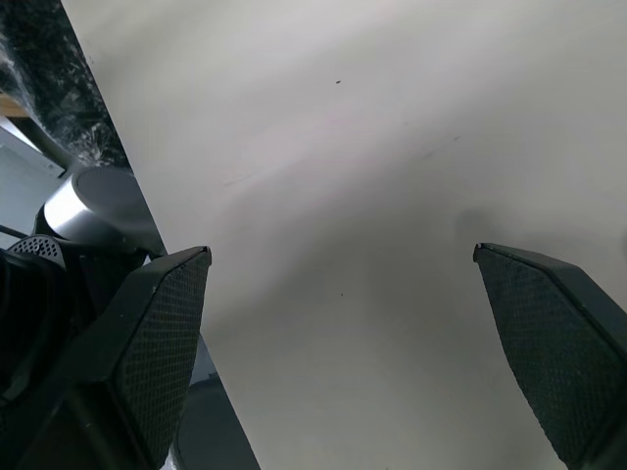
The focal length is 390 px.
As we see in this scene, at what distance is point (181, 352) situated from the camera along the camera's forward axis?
0.076 m

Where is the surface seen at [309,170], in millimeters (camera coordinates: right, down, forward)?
(0, -23, 144)

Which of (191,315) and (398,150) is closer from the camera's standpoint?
(191,315)

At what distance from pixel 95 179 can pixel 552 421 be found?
40.0 centimetres

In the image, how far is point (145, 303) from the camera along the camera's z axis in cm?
6.6

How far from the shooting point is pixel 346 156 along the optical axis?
0.141 m

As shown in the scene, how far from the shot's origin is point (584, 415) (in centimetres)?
6.3

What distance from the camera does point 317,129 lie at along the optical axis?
0.150 meters

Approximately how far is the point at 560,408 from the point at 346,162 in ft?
0.317

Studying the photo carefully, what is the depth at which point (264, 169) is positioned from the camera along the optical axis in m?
0.151

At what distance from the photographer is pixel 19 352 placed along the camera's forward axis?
0.770 ft

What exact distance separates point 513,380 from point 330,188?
0.082 m

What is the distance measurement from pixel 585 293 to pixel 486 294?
0.106 ft

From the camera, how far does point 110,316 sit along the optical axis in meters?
0.065

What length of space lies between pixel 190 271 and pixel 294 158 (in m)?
0.075

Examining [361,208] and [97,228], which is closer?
[361,208]

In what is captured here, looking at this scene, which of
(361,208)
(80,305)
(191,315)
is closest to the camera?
(191,315)

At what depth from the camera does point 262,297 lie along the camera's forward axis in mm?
125

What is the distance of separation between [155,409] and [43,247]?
0.304 meters

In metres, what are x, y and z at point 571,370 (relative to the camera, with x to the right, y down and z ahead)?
(0.045, 0.023, 0.066)

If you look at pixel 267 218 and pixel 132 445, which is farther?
pixel 267 218

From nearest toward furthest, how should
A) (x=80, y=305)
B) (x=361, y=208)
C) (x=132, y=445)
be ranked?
1. (x=132, y=445)
2. (x=361, y=208)
3. (x=80, y=305)

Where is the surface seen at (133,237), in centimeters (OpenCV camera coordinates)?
(-17.1, 0.3, 37.7)
